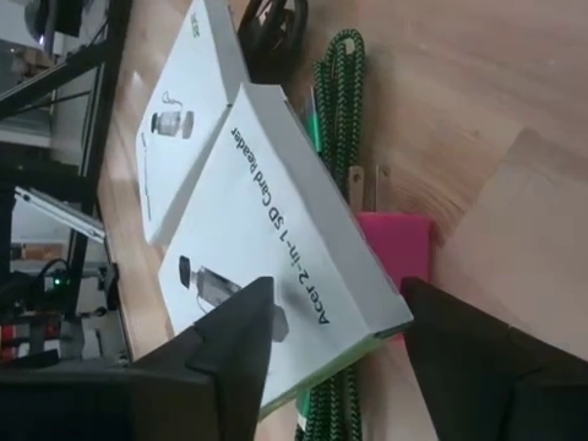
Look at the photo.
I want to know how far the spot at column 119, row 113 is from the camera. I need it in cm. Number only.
54.4
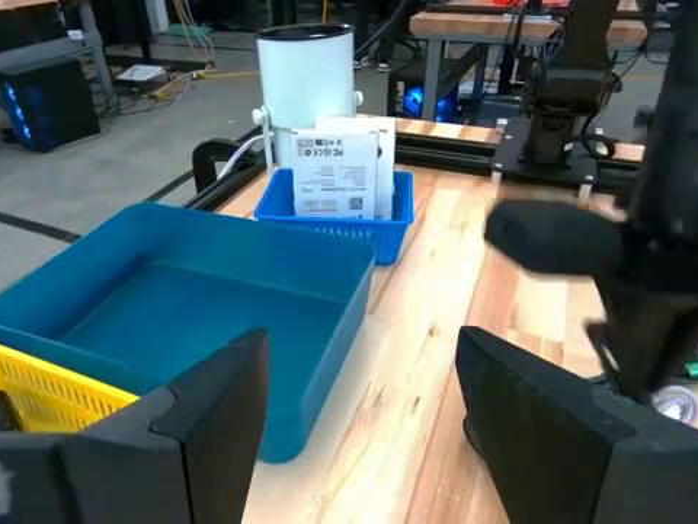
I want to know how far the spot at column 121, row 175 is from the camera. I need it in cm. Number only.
276.9
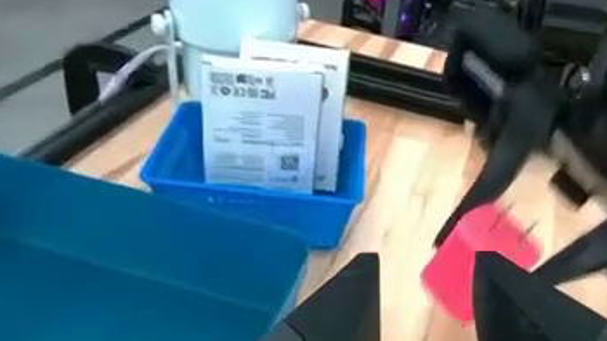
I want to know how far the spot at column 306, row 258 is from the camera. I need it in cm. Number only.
32.3
